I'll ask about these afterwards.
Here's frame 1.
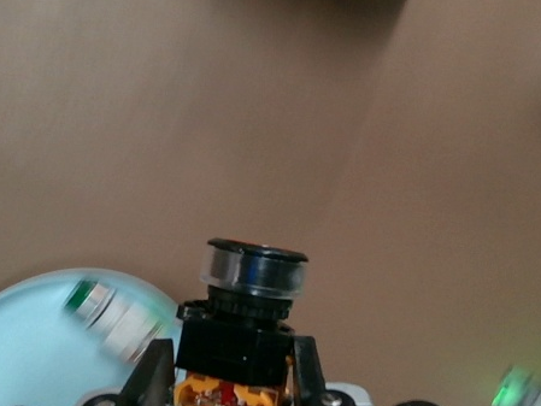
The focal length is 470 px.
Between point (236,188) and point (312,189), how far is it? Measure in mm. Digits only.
71
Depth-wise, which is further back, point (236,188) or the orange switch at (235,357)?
point (236,188)
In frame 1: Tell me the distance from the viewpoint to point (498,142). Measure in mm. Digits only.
506
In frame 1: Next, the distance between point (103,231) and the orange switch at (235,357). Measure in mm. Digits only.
225
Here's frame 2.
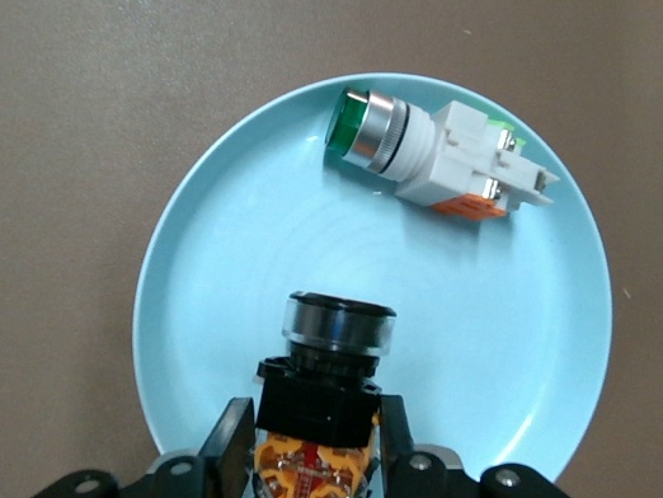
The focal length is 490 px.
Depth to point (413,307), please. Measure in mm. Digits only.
199
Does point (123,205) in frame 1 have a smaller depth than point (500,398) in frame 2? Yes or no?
no
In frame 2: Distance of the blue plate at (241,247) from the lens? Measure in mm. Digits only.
184
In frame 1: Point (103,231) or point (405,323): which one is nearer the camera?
point (103,231)
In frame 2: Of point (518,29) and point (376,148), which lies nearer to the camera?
point (376,148)
